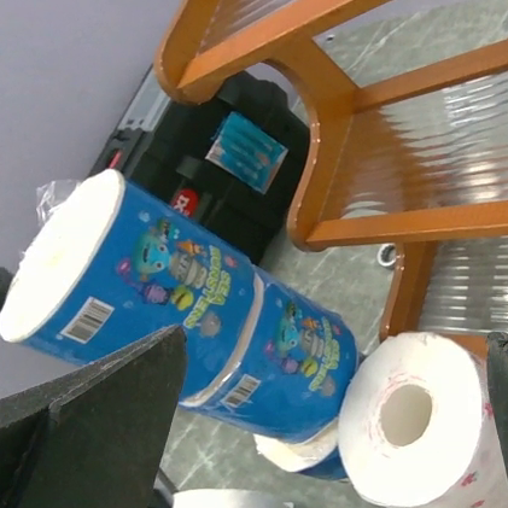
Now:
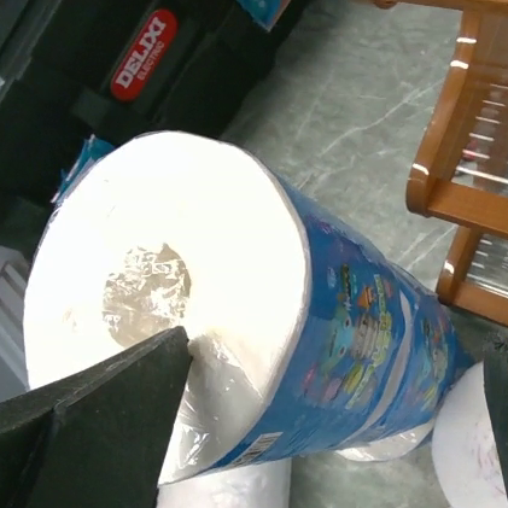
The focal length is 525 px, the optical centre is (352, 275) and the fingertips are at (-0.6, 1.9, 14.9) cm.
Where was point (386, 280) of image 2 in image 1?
[230, 257]
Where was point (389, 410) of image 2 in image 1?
[250, 357]
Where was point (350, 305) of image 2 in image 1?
[166, 242]
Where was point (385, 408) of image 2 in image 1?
[244, 351]
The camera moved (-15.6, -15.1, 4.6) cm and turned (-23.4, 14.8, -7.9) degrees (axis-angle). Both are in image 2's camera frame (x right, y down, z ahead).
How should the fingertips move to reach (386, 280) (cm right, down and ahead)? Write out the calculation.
Match in image 1: (230, 257)
Lens distortion: small
With the camera's turn undone = (230, 257) rotated by (23.4, -14.8, 7.9) degrees = (69, -23)
Shift in x = 69 − 386 = -317 px
Pixels from centre = 69 − 352 = -283 px
Depth = (focal length × move right − pixels from centre × move ahead) ÷ shift = (525 × (-15.6) − (-283) × 4.6) ÷ (-317) = (-8190 − (-1301.8)) ÷ (-317) = -6888.2 ÷ (-317) = 21.7 cm
Right of the camera = (x − centre x) × depth ÷ focal length = (386 − 352) × 21.7 ÷ 525 = 1.4 cm
Down from the camera = (y − centre y) × depth ÷ focal length = (280 − 275) × 21.7 ÷ 525 = 0.2 cm
From the fingertips = (right, down, depth) − fingertips = (1.4, 0.2, 21.7) − (-0.6, 1.9, 14.9) = (2.0, -1.7, 6.8) cm
Would the fingertips close on that exact spot? no
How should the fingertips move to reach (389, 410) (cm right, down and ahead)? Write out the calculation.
Match in image 1: (250, 357)
Lens distortion: small
With the camera's turn undone = (250, 357) rotated by (23.4, -14.8, 7.9) degrees = (96, 108)
Shift in y = 108 − 410 = -302 px
Pixels from centre = 108 − 275 = -167 px
Depth = (focal length × move down − pixels from centre × move ahead) ÷ shift = (525 × (-15.1) − (-167) × 4.6) ÷ (-302) = (-7927.5 − (-768.2)) ÷ (-302) = -7159.3 ÷ (-302) = 23.7 cm
Right of the camera = (x − centre x) × depth ÷ focal length = (389 − 352) × 23.7 ÷ 525 = 1.7 cm
Down from the camera = (y − centre y) × depth ÷ focal length = (410 − 275) × 23.7 ÷ 525 = 6.1 cm
From the fingertips = (right, down, depth) − fingertips = (1.7, 6.1, 23.7) − (-0.6, 1.9, 14.9) = (2.3, 4.2, 8.8) cm
Would the fingertips close on that exact spot? no
